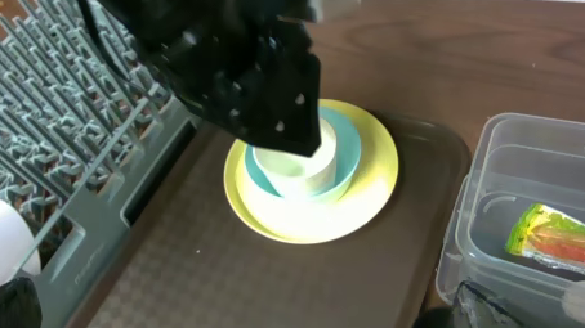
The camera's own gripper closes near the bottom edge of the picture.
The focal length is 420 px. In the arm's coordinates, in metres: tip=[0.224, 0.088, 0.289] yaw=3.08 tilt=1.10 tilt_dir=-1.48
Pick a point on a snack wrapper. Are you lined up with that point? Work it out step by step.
Snack wrapper: pixel (554, 238)
Spot straight below the gripper: below the image
Gap right in the image ≈ 0.183 m
Gap up in the image ≈ 0.125 m
Image right, in the arm's axes = (cos(yaw), sin(yaw)) = (cos(3.08), sin(3.08)) = (-0.998, 0.062)
Image up, in the arm's axes = (-sin(yaw), cos(yaw)) = (-0.062, -0.998)
Move = gap right · image right + gap up · image up = 0.183 · (-0.998, 0.062) + 0.125 · (-0.062, -0.998) = (-0.190, -0.113) m
Target = tip + move = (0.224, 0.088) + (-0.190, -0.113) = (0.034, -0.025) m
Length of the move = √((-0.190)² + (-0.113)²) = 0.221 m
Lined up (within 0.02 m)? 0.221 ≥ 0.02, so no
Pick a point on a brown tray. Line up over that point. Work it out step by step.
Brown tray: pixel (224, 314)
Spot straight below the gripper: below the image
Gap right in the image ≈ -0.103 m
Gap up in the image ≈ 0.097 m
Image right, in the arm's axes = (cos(yaw), sin(yaw)) = (cos(3.08), sin(3.08)) = (-0.998, 0.062)
Image up, in the arm's axes = (-sin(yaw), cos(yaw)) = (-0.062, -0.998)
Move = gap right · image right + gap up · image up = -0.103 · (-0.998, 0.062) + 0.097 · (-0.062, -0.998) = (0.097, -0.103) m
Target = tip + move = (0.224, 0.088) + (0.097, -0.103) = (0.321, -0.015) m
Length of the move = √(0.097² + (-0.103)²) = 0.141 m
Lined up already (within 0.02 m)? 0.141 ≥ 0.02, so no
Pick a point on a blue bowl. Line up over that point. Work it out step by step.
Blue bowl: pixel (348, 153)
Spot straight below the gripper: below the image
Gap right in the image ≈ 0.035 m
Gap up in the image ≈ 0.224 m
Image right, in the arm's axes = (cos(yaw), sin(yaw)) = (cos(3.08), sin(3.08)) = (-0.998, 0.062)
Image up, in the arm's axes = (-sin(yaw), cos(yaw)) = (-0.062, -0.998)
Move = gap right · image right + gap up · image up = 0.035 · (-0.998, 0.062) + 0.224 · (-0.062, -0.998) = (-0.049, -0.221) m
Target = tip + move = (0.224, 0.088) + (-0.049, -0.221) = (0.175, -0.133) m
Length of the move = √((-0.049)² + (-0.221)²) = 0.226 m
Lined up already (within 0.02 m)? 0.226 ≥ 0.02, so no
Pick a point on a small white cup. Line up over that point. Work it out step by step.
Small white cup: pixel (302, 176)
Spot straight below the gripper: below the image
Gap right in the image ≈ -0.007 m
Gap up in the image ≈ 0.180 m
Image right, in the arm's axes = (cos(yaw), sin(yaw)) = (cos(3.08), sin(3.08)) = (-0.998, 0.062)
Image up, in the arm's axes = (-sin(yaw), cos(yaw)) = (-0.062, -0.998)
Move = gap right · image right + gap up · image up = -0.007 · (-0.998, 0.062) + 0.180 · (-0.062, -0.998) = (-0.004, -0.180) m
Target = tip + move = (0.224, 0.088) + (-0.004, -0.180) = (0.220, -0.092) m
Length of the move = √((-0.004)² + (-0.180)²) = 0.180 m
Lined up already (within 0.02 m)? 0.180 ≥ 0.02, so no
